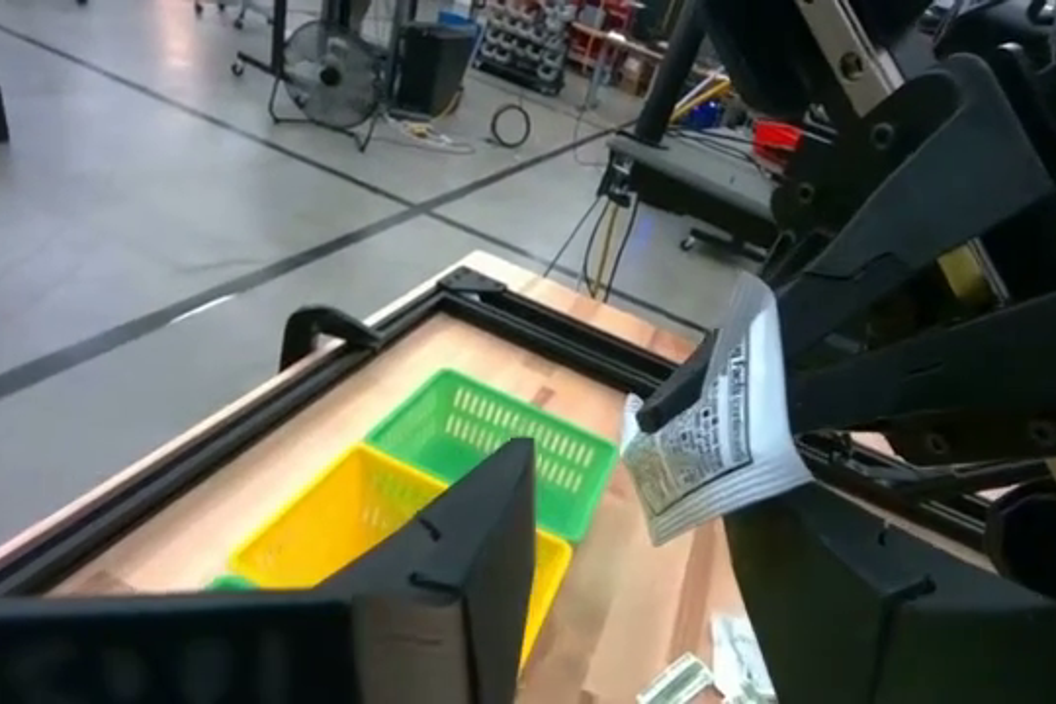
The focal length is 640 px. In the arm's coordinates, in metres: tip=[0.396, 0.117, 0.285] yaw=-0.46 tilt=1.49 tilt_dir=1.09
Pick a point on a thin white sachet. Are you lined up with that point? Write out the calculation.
Thin white sachet: at (718, 460)
Spot straight below the gripper: (637, 468)
Offset right in the image ~ 0.005 m
Offset up in the image ~ -0.015 m
Image right, in the arm's axes = (cos(yaw), sin(yaw)) = (cos(-0.46), sin(-0.46)) = (0.896, -0.444)
Image up, in the arm's axes = (-sin(yaw), cos(yaw)) = (0.444, 0.896)
Move = offset right * image right + offset up * image up = 0.005 * (0.896, -0.444) + (-0.015) * (0.444, 0.896) = (-0.002, -0.016) m
Goal = tip + move = (0.396, 0.117) + (-0.002, -0.016) = (0.394, 0.101) m
Distance to move = sqrt((-0.002)**2 + (-0.016)**2) = 0.016 m
Lined up (within 0.02 m)? 0.016 < 0.02, so yes
